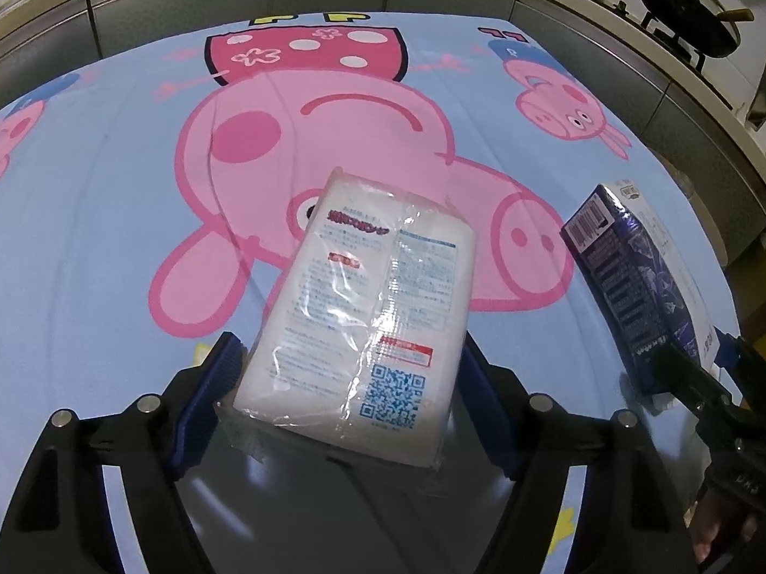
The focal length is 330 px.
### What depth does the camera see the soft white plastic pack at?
93 millimetres

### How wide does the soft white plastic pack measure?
60 millimetres

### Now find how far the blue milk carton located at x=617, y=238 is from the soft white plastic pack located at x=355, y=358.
146 millimetres

